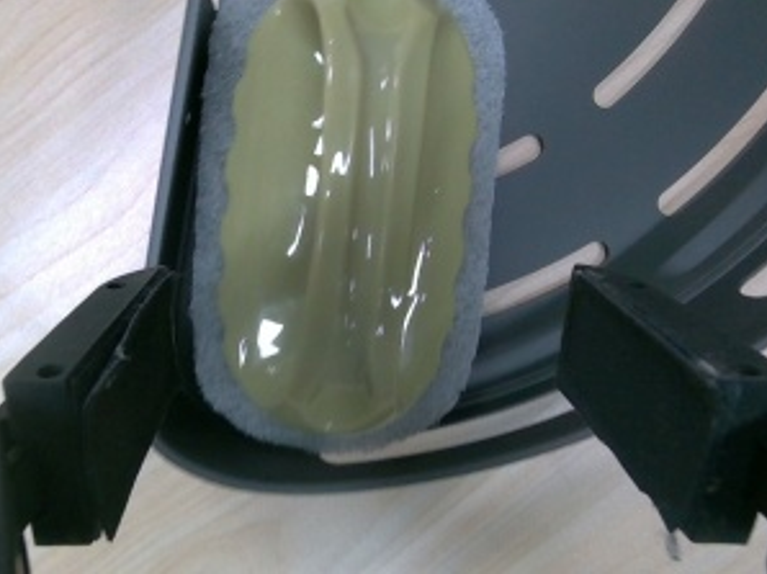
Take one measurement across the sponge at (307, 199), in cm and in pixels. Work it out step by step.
Actual size ≈ 7.5 cm
Opposite edges: (199, 192), (489, 212)
Apparent size = sqrt((489 - 199)^2 + (212 - 192)^2) = 291 px
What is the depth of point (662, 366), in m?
0.073
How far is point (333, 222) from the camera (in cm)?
12.5
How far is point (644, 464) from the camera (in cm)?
7.8
